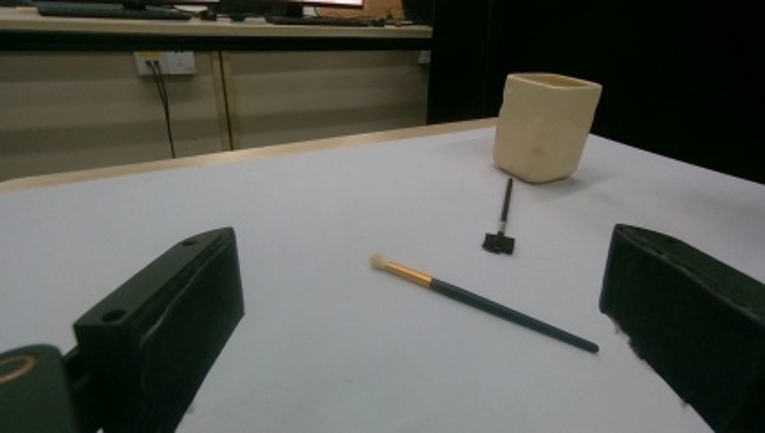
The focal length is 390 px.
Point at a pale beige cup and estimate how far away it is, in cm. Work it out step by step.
Location: (551, 101)
Edge pixels: (498, 118), (586, 137)
Apparent size = √((586 − 498)² + (137 − 118)²) = 90 px
Physical size ≈ 9.8 cm
Distance from the camera = focal length × physical size / apparent size = 390 × 9.8 / 90 = 42.5 cm
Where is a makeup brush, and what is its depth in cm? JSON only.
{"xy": [421, 278], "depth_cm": 27.7}
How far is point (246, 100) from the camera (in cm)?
148.9
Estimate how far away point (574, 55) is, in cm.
118.0
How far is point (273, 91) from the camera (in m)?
1.529
